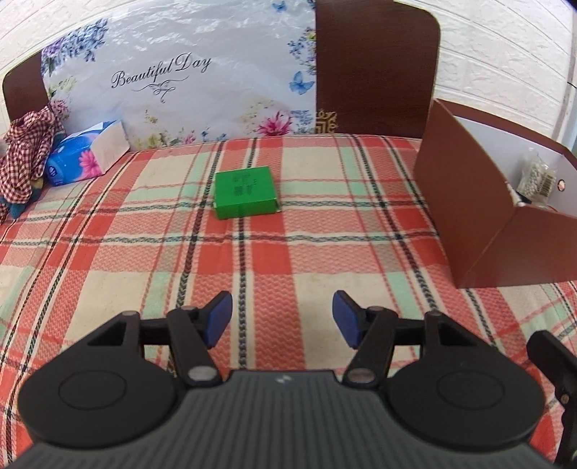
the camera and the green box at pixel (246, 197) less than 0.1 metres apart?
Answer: no
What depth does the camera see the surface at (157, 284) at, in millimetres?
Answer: 205 millimetres
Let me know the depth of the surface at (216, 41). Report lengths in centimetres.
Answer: 30.3 centimetres
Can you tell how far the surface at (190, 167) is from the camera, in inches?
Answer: 13.0 inches
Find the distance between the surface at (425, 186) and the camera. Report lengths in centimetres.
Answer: 27.9 centimetres
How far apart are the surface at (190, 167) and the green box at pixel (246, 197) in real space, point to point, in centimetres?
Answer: 12.5 centimetres
